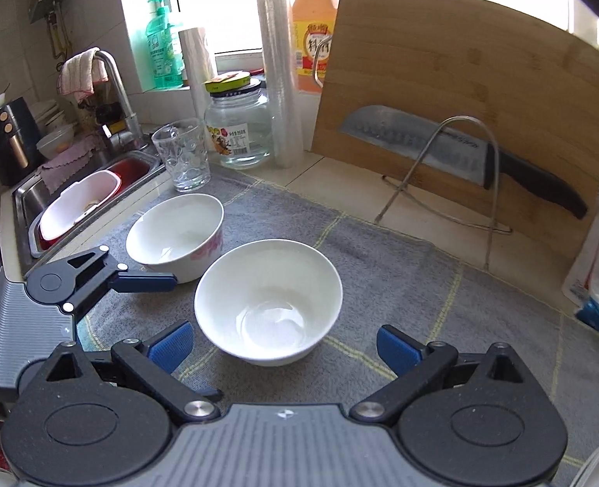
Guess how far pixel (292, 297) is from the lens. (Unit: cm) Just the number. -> 25
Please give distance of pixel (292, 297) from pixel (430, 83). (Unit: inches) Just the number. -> 11
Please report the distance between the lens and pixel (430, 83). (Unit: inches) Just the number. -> 10
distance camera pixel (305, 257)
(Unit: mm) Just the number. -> 239
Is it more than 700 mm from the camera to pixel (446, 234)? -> No.
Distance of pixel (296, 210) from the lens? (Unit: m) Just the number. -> 0.36
